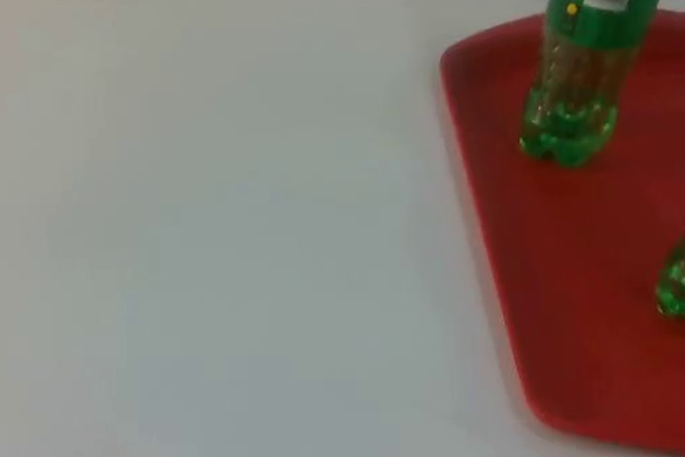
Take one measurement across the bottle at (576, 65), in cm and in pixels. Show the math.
Real size ≈ 5.1 cm
Edge pixels: (542, 57), (624, 78)
Apparent size = √((624 − 542)² + (78 − 57)²) = 85 px
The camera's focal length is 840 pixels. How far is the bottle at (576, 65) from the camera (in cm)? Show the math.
Depth = focal length × real size / apparent size = 840 × 5.1 / 85 = 50.4 cm
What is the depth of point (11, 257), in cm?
53.7
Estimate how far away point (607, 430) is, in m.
0.424
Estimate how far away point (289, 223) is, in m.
0.549
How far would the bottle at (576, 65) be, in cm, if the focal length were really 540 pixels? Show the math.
Depth = focal length × real size / apparent size = 540 × 5.1 / 85 = 32.4 cm
